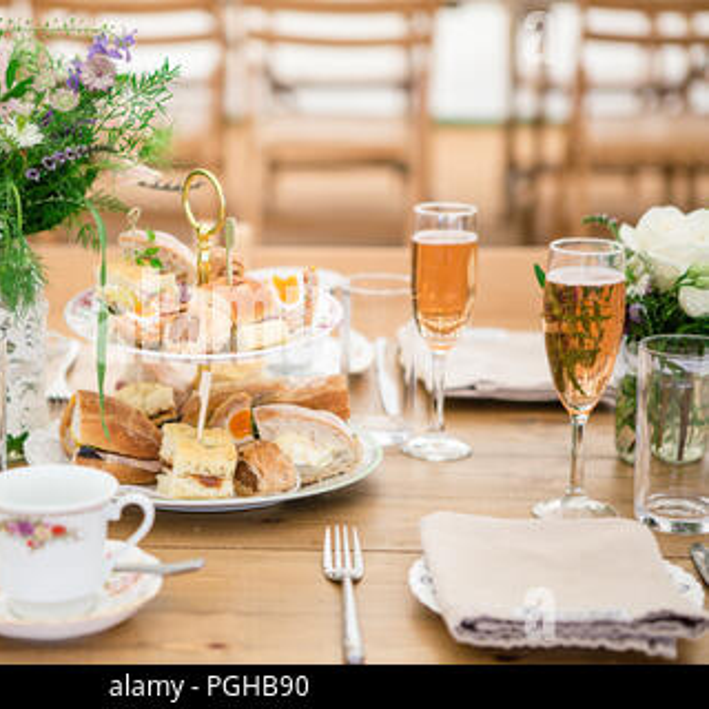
- Nearer to camera: the white plate at pixel 304,337, or the saucer at pixel 1,621?
- the saucer
- What's the z-distance of the sparkling wine glass at pixel 581,348 from the camera?
- 138 cm
- For this image, determine the depth of the point at 701,477.
- 138 cm
- Is the point at 335,459 less than 80 cm away from where the picture was taken? True or false?
- false
- Between the point at 701,477 and the sparkling wine glass at pixel 581,348, how far is it?
- 12 cm
- How far do you reckon the point at 388,475 is from the point at 335,459?
- 7 cm
- Looking at this photo, what's the depth of the point at 543,435?
- 159 cm
